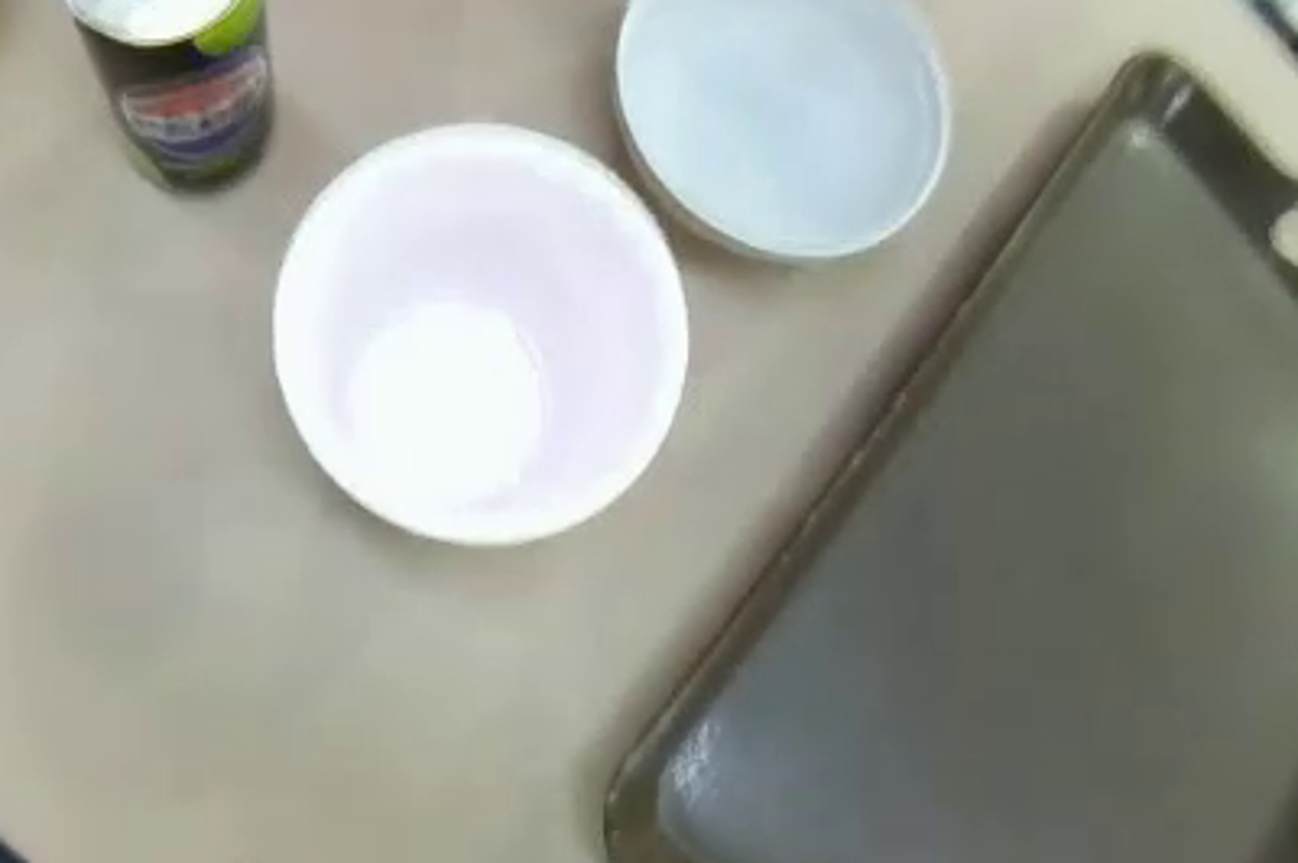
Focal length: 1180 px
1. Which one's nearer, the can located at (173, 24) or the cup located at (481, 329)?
can
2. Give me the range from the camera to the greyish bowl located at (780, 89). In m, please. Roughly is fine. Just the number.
0.40
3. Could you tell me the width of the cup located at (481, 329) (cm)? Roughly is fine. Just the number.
12
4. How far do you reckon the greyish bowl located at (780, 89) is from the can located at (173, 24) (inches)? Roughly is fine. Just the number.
9
